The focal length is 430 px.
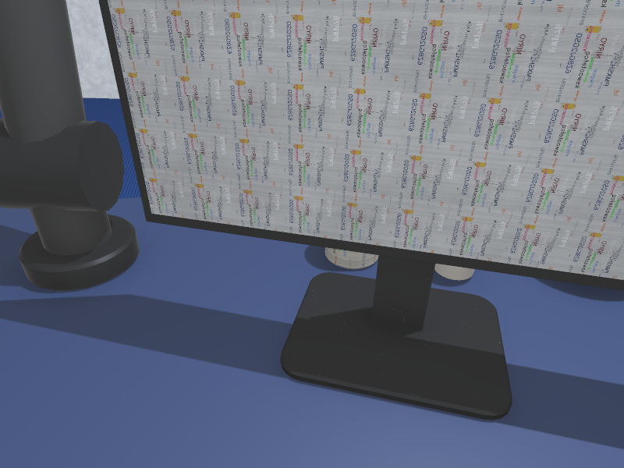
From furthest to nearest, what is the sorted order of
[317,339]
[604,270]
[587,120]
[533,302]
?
[533,302] → [317,339] → [604,270] → [587,120]

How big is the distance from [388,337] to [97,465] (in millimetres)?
284

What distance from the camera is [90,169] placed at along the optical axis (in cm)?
48.4

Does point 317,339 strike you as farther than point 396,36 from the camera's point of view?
Yes

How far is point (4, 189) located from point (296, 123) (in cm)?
34.3

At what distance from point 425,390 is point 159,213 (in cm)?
31.8

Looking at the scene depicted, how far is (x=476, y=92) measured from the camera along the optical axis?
0.324m

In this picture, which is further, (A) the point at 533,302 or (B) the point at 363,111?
(A) the point at 533,302

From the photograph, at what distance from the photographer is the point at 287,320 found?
0.490 meters

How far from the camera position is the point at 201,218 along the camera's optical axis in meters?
0.447

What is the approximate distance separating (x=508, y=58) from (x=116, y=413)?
430 mm

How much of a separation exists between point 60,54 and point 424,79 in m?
0.377

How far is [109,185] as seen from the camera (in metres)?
0.528

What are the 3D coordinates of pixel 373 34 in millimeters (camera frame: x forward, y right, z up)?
(321, 45, 147)

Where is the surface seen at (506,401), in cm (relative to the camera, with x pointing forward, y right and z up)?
(39.0, 17.5, -15.0)

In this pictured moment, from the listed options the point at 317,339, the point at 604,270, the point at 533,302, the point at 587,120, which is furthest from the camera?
the point at 533,302

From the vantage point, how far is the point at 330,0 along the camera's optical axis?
1.036 ft

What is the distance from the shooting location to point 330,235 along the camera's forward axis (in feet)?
1.377

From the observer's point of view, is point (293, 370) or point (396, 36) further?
point (293, 370)

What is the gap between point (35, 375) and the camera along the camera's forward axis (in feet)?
1.377

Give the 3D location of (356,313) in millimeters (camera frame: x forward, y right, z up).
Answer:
(486, 50, -90)

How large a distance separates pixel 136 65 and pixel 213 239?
0.297m

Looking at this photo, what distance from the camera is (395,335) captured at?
45.8 cm
